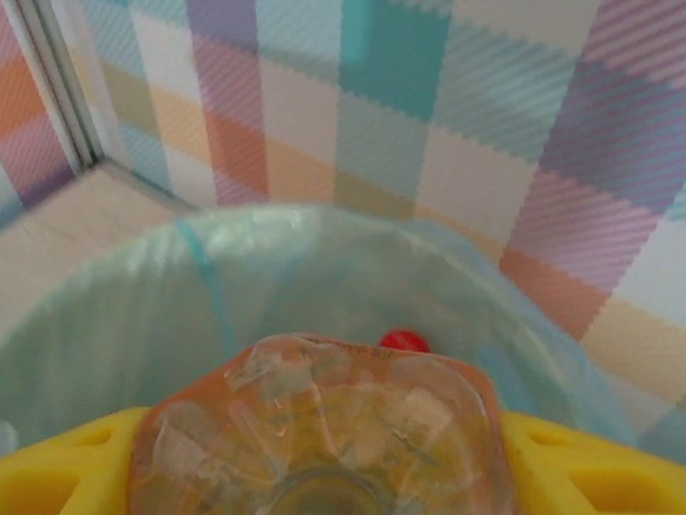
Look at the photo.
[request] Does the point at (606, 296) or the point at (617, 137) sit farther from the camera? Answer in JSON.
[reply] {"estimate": "point at (606, 296)"}
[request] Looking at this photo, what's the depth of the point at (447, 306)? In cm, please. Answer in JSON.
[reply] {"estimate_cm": 29.4}
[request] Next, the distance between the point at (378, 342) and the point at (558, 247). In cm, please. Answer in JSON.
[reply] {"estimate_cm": 19.3}
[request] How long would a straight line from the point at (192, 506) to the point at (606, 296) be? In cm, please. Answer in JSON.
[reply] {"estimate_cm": 43.9}
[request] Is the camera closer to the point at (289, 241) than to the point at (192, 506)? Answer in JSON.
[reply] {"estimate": false}
